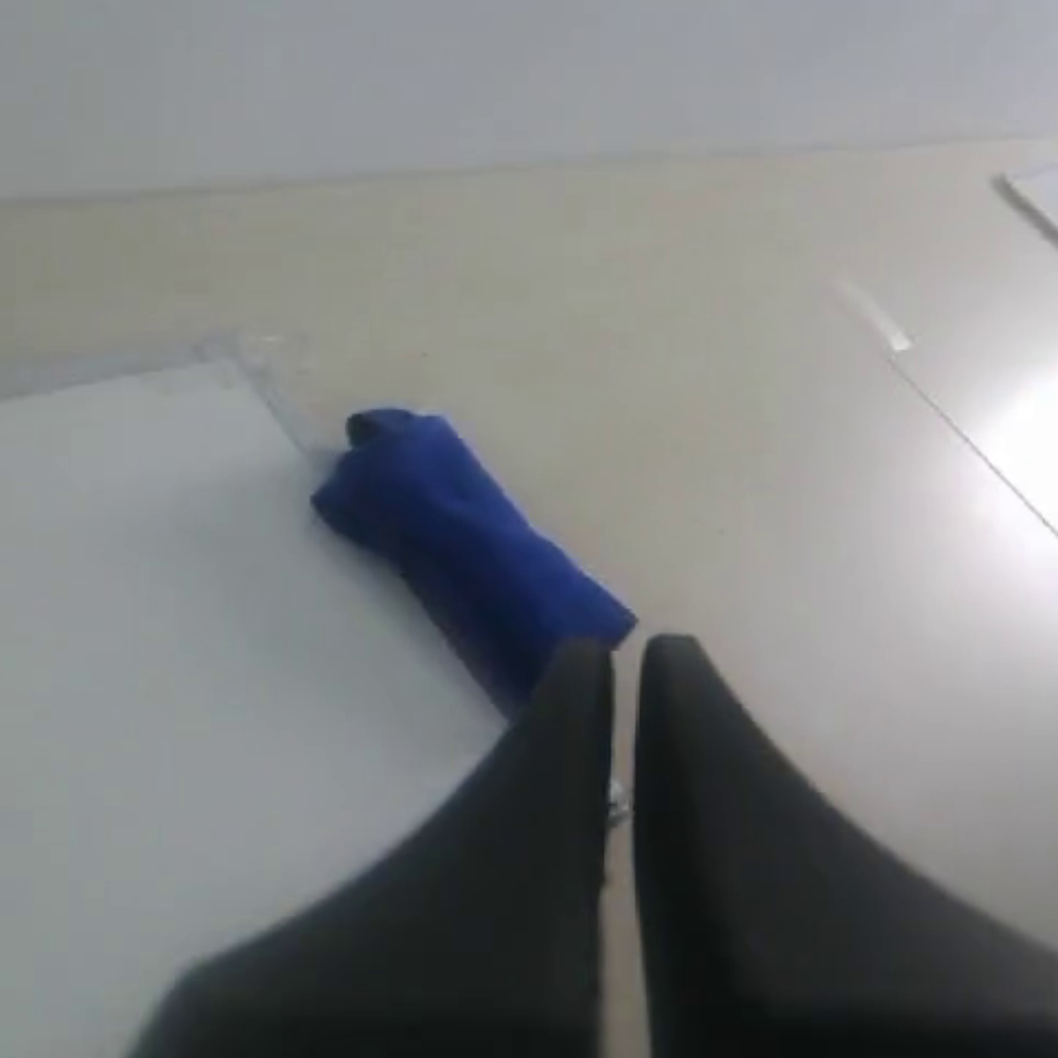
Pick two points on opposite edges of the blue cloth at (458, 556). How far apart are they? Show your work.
True size ~ 6.3 cm
Endpoints: (416, 597), (514, 503)
Size in the image = sqrt((514 - 416)**2 + (597 - 503)**2) = 136 px
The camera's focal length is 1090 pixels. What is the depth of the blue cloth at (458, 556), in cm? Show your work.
Distance = focal length * true size / size in the image = 1090 * 6.3 / 136 = 50.5 cm
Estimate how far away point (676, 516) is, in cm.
63.1
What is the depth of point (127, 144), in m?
0.552
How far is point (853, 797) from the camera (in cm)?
54.8
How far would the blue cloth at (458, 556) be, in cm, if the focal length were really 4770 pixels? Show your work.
Distance = focal length * true size / size in the image = 4770 * 6.3 / 136 = 221.0 cm
